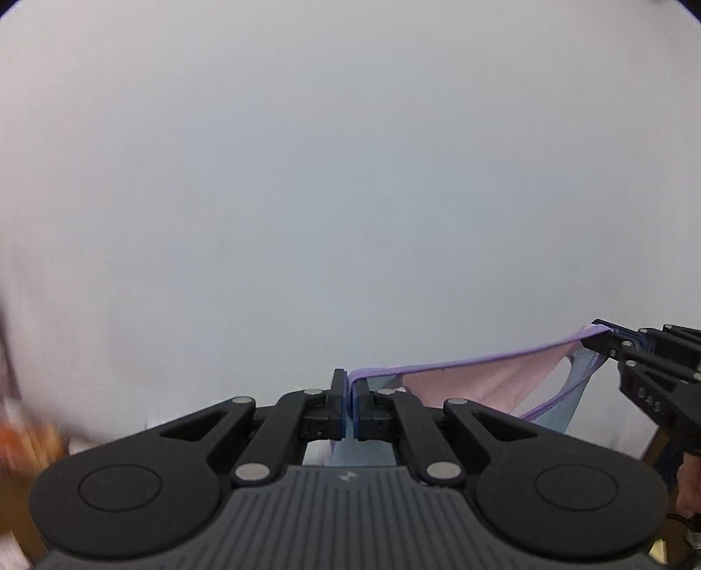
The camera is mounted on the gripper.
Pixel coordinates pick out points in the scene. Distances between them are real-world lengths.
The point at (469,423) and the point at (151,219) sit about 51.6 cm from each other.
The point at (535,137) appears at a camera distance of 49.8 cm.
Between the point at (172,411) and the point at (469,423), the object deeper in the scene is the point at (172,411).
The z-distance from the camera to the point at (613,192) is 55.2 cm.
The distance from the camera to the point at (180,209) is 43.9 cm.
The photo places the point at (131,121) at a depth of 38.3 cm.
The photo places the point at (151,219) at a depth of 43.4 cm.
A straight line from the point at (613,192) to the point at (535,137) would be 27.3 cm long.
